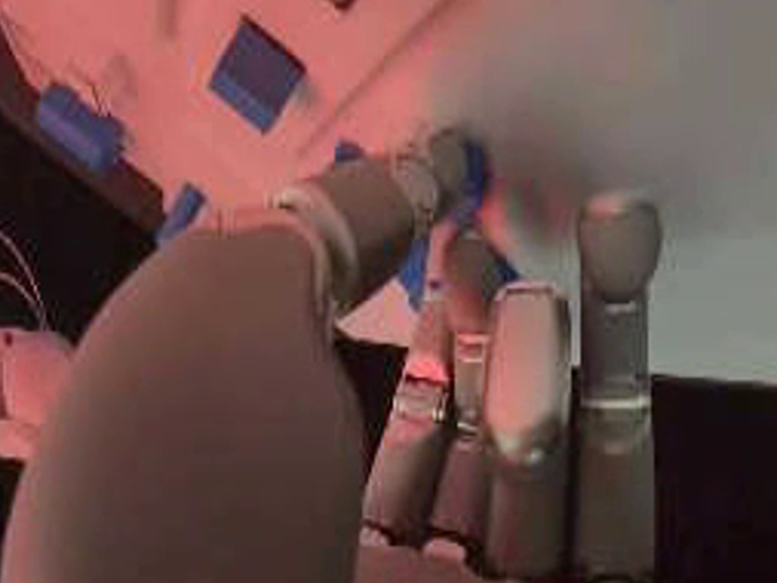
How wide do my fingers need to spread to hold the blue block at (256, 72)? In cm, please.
Approximately 2.0cm.
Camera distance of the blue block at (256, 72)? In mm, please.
Approximately 109mm.
